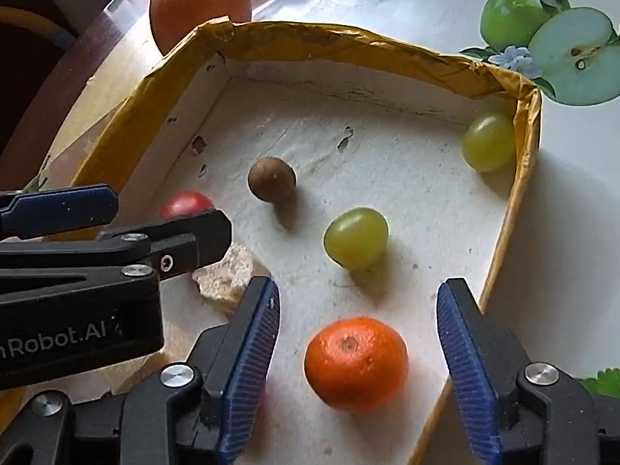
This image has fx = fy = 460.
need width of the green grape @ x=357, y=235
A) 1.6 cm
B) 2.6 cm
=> B
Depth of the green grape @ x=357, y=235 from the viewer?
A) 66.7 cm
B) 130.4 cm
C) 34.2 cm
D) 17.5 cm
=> D
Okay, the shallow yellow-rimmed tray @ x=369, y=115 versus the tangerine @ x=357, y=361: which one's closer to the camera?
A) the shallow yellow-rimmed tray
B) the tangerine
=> B
